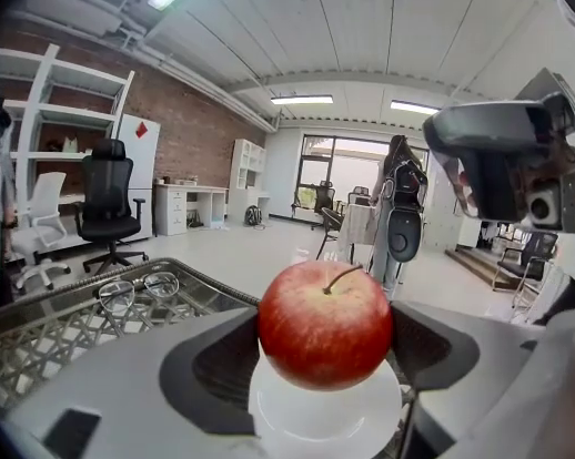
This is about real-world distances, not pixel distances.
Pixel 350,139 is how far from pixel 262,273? 358.4 centimeters
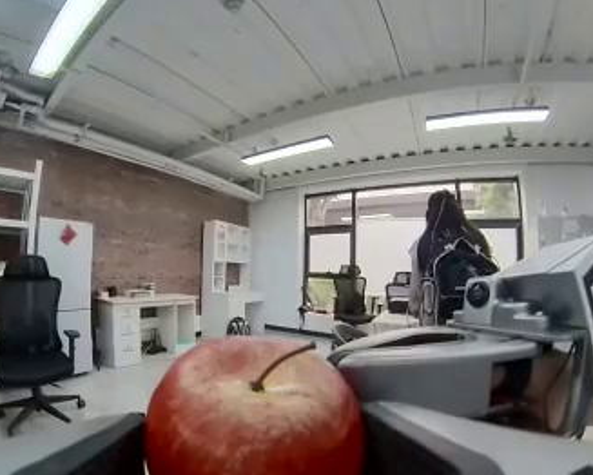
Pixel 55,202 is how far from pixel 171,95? 150.8 centimeters
